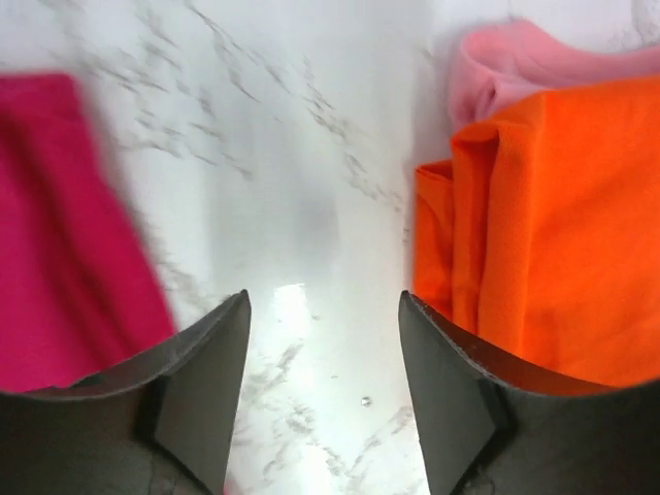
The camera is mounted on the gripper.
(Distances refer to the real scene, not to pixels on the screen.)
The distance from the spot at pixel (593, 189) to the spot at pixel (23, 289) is 23.4 centimetres.
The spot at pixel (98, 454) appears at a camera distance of 5.6 centimetres.
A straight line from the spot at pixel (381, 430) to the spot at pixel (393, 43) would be 20.4 centimetres long.
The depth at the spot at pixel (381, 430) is 23.2 centimetres.
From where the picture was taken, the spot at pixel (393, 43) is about 18.2 centimetres away.
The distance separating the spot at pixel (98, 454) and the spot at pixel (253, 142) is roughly 14.0 centimetres.
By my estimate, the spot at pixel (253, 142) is 17.5 centimetres from the camera.
